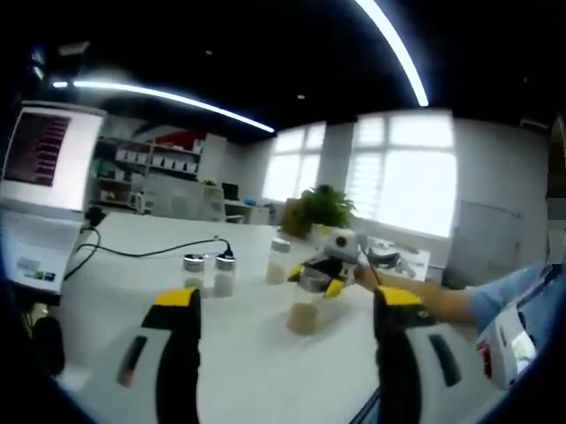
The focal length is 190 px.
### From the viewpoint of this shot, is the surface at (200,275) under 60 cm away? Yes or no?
yes

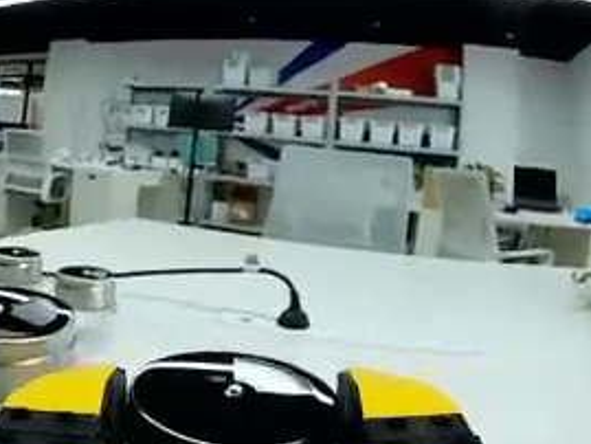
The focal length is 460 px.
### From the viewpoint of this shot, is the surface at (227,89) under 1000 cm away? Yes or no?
yes

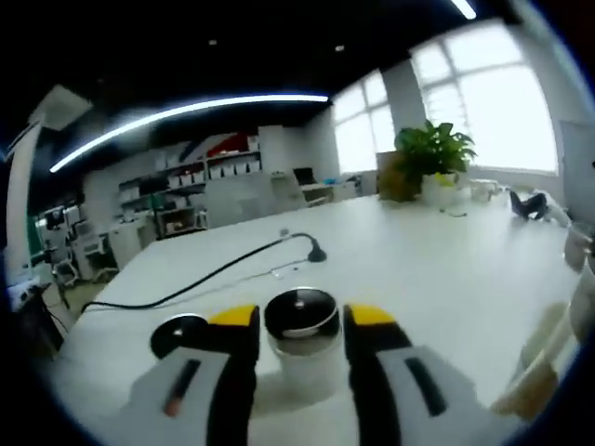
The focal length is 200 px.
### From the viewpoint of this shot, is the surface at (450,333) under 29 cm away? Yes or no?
yes

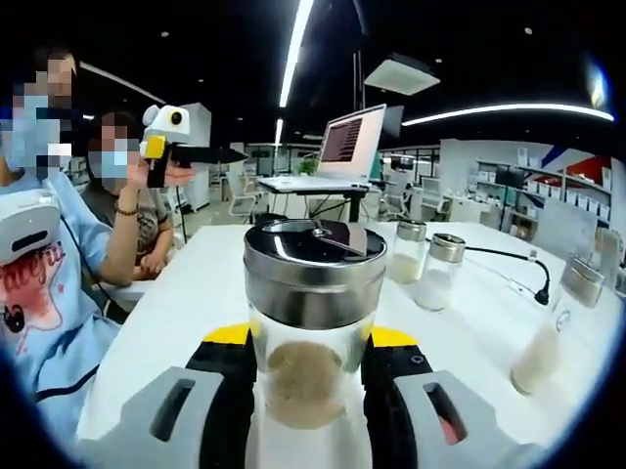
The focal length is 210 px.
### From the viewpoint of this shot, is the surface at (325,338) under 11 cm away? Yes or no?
yes

